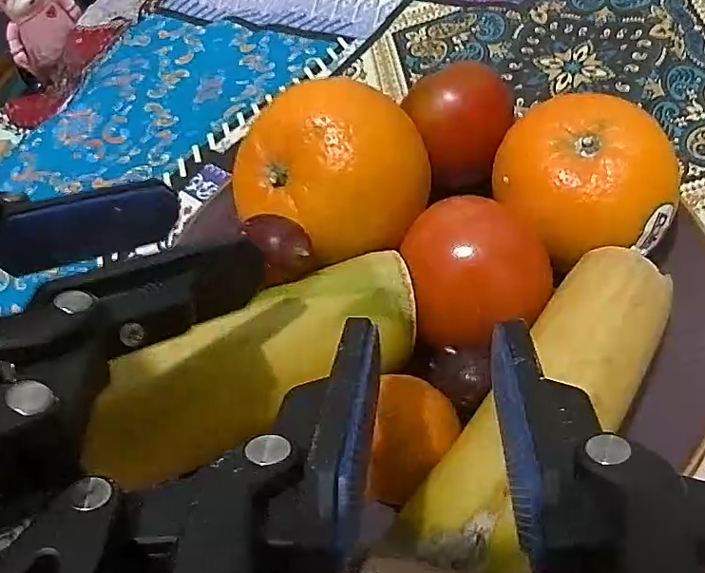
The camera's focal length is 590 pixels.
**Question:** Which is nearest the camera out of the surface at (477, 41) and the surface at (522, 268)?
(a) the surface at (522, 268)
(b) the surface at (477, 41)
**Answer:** (a)

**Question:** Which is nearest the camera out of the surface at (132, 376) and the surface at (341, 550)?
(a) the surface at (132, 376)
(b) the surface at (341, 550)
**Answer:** (b)

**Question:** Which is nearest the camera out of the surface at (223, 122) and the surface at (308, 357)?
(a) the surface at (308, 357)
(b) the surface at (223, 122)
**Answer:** (a)

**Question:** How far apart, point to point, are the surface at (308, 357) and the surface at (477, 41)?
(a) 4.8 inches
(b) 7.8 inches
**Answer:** (b)

